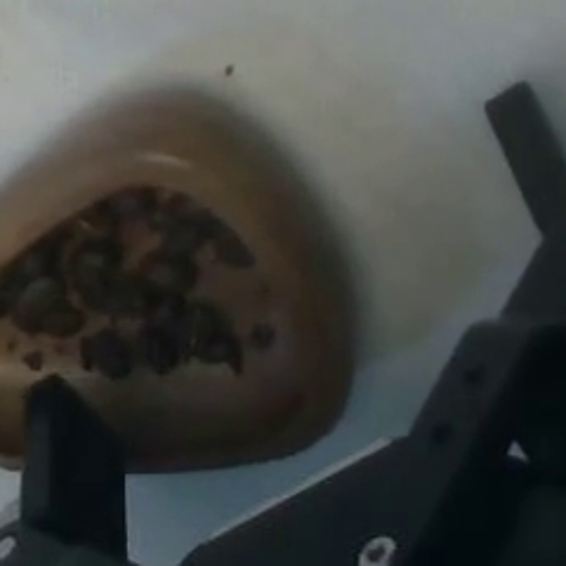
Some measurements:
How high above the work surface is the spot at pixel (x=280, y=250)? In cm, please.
2.1
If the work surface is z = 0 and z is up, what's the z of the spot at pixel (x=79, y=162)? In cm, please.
1.7
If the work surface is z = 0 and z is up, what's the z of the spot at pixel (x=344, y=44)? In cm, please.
0.0
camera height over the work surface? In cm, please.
23.2
